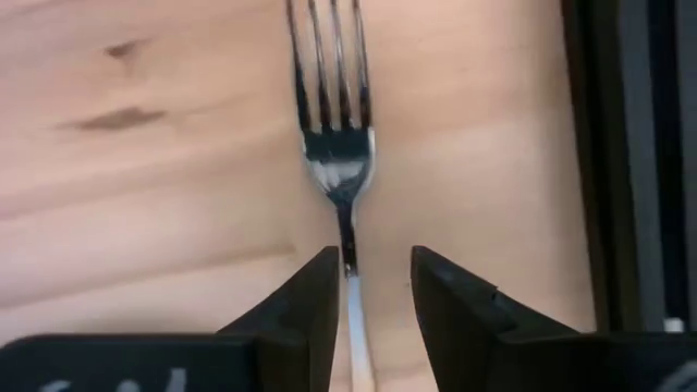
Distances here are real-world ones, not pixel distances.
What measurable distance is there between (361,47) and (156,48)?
6.5cm

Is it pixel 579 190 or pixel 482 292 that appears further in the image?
pixel 579 190

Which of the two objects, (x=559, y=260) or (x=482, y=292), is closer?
(x=482, y=292)

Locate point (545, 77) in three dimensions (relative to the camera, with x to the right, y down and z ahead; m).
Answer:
(0.062, -0.038, 0.109)

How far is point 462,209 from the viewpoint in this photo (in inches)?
4.62

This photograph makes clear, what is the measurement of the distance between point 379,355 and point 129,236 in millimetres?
98

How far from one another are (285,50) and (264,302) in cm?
7.9

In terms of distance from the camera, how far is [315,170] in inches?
4.44

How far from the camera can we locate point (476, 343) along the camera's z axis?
2.58 inches

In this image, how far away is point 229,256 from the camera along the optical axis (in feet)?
0.403

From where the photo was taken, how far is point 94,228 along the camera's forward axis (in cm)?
12.3

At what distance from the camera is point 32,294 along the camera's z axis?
0.127 metres

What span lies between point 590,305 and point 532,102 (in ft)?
0.239

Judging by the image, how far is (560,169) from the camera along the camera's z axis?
0.114 meters

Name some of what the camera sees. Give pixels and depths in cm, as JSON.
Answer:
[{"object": "fork", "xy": [334, 142], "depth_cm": 11.2}, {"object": "desk", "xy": [143, 163], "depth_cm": 11.8}]

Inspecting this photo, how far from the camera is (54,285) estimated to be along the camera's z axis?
12.6cm

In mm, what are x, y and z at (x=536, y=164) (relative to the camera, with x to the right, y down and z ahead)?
(62, -11, 114)
